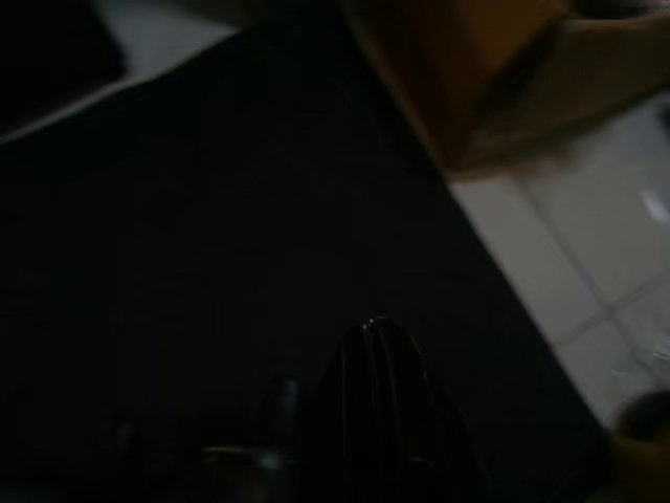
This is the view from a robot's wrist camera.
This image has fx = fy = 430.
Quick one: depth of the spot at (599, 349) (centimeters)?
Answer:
66.0 centimeters
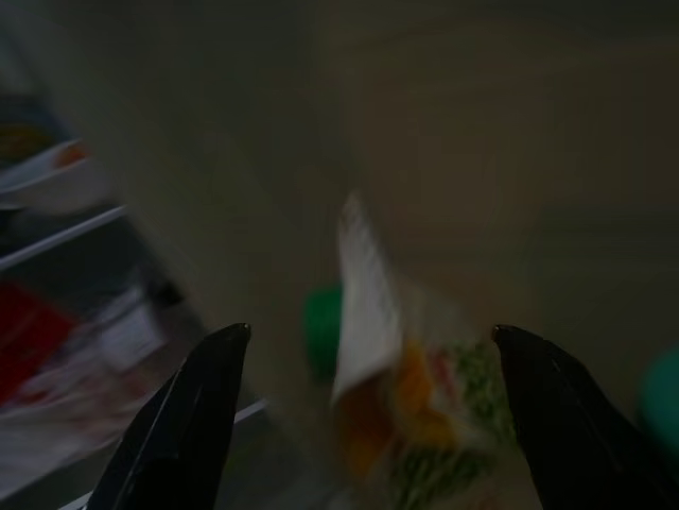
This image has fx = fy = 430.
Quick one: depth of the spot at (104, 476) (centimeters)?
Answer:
6.8 centimeters
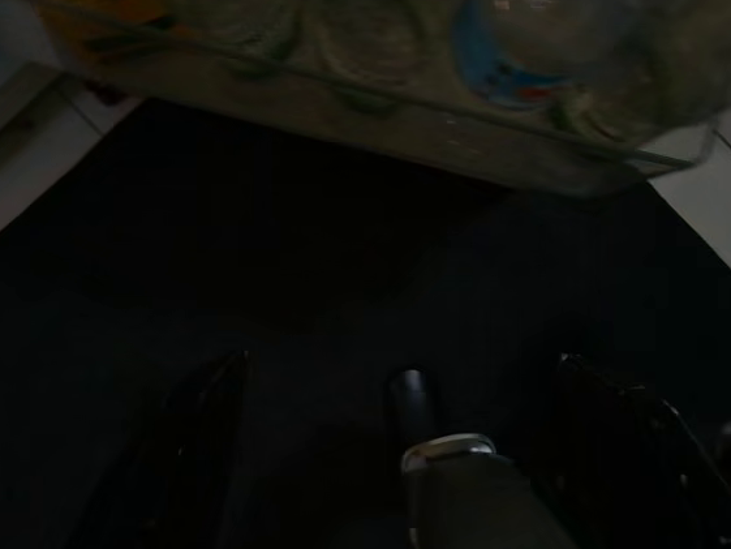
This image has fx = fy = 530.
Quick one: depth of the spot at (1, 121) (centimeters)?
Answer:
53.9 centimeters
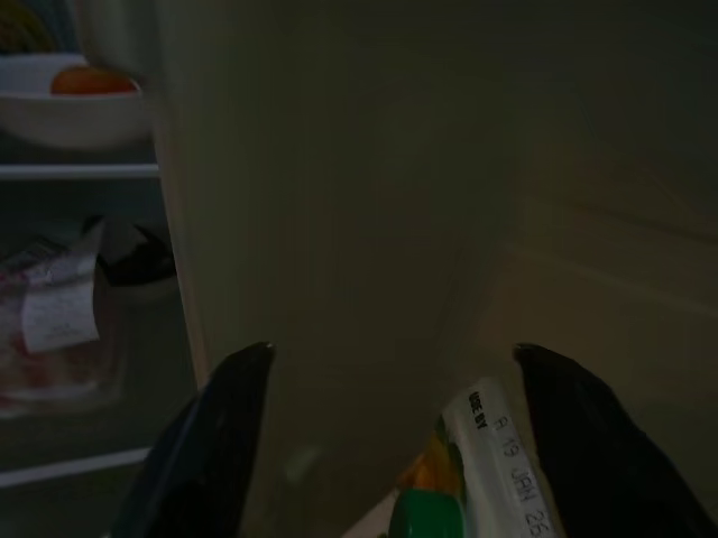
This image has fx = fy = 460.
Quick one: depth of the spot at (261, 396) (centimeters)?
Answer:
10.1 centimeters
